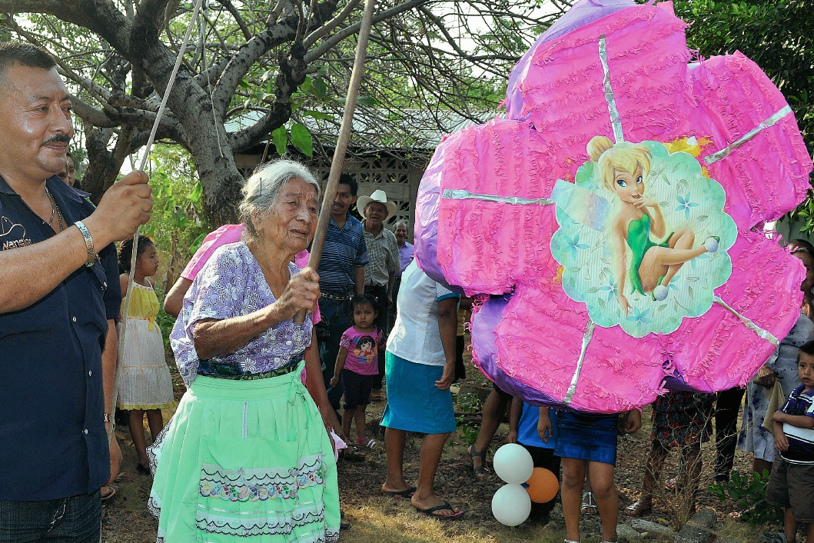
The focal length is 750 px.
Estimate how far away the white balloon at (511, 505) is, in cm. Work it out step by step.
Edges: (511, 483), (511, 526)
Real size: about 21.0 cm
Size in pixels = 526 - 483 = 43 px
Depth = focal length * real size / size in pixels = 750 * 21.0 / 43 = 366.3 cm
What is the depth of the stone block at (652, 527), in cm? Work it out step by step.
Edges: (629, 523), (675, 534)
Real size: about 23.0 cm
Size in pixels = sqrt((675 - 629)^2 + (534 - 523)^2) = 47 px
Depth = focal length * real size / size in pixels = 750 * 23.0 / 47 = 367.0 cm
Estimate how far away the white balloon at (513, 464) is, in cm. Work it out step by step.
Edges: (513, 443), (513, 483)
Real size: about 19.8 cm
Size in pixels = 483 - 443 = 40 px
Depth = focal length * real size / size in pixels = 750 * 19.8 / 40 = 371.2 cm
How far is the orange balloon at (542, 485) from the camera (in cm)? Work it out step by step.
Edges: (542, 467), (542, 503)
Real size: about 18.2 cm
Size in pixels = 503 - 467 = 36 px
Depth = focal length * real size / size in pixels = 750 * 18.2 / 36 = 379.2 cm
